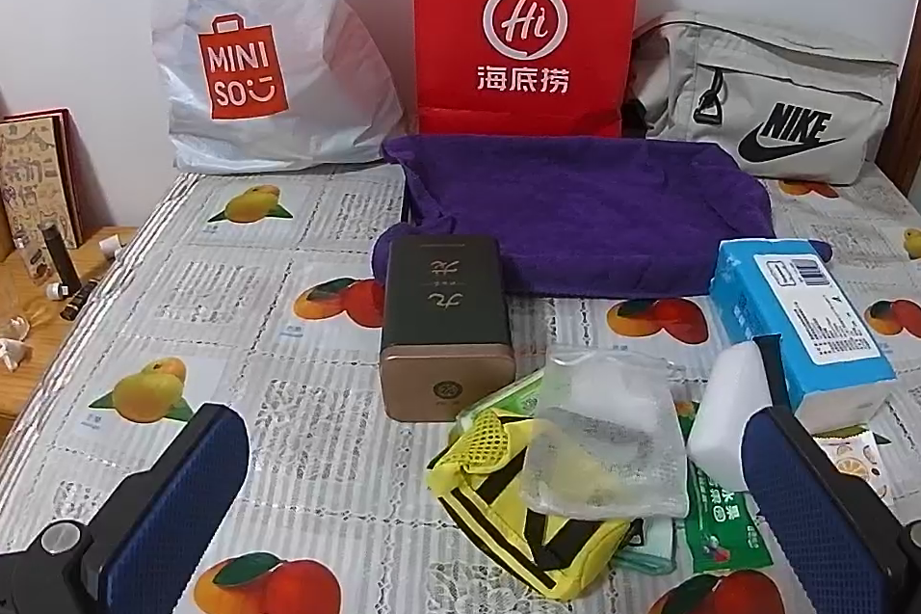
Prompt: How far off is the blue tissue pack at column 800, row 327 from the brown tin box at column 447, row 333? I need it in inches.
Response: 9.5 in.

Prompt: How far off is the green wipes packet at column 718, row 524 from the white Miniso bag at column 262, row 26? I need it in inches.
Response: 20.8 in.

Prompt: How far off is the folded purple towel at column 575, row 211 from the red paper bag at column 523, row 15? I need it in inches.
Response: 8.1 in.

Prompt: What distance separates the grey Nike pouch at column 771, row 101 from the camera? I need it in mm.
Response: 605 mm.

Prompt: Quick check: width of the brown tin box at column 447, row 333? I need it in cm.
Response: 7.8 cm.

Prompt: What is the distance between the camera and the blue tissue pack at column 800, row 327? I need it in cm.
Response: 37.1 cm.

